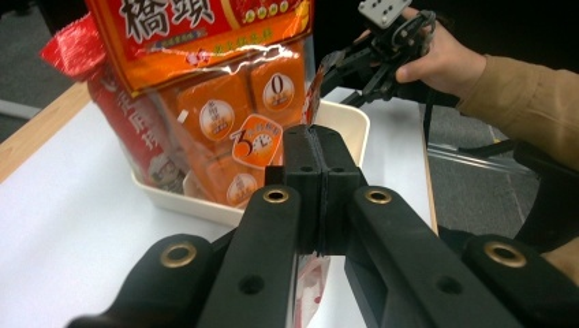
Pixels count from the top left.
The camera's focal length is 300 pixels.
Please tell me whether pixel column 51, row 194 or pixel column 523, row 220 is farther from the camera.

pixel column 523, row 220

What's the range from the camera to pixel column 473, row 304?

4.8 cm

Please tell me the depth of pixel column 79, row 290 as seen from the camera.

27.7 cm

Depth of pixel column 52, row 97 from the viewer?

145.1 cm

